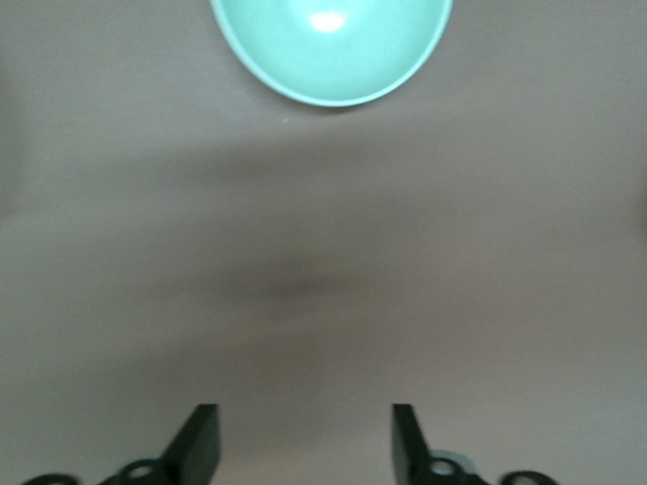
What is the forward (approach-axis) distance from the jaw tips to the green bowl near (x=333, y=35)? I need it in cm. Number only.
14.3

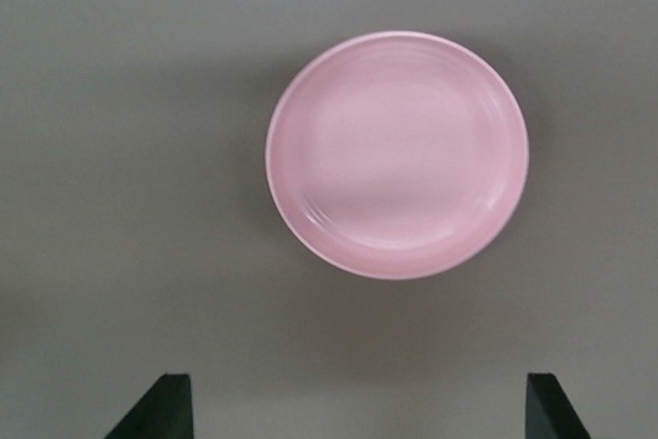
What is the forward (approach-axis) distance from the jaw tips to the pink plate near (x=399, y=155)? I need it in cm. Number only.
29.0

